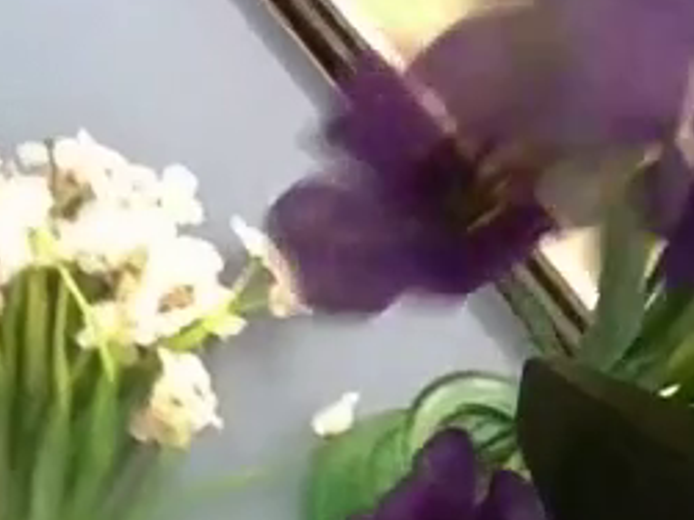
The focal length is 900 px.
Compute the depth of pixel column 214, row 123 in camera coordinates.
447 mm.
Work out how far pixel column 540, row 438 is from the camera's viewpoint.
110 mm or so.
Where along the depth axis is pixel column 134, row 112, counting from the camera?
442 mm from the camera.
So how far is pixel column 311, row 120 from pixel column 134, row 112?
Around 89 mm.
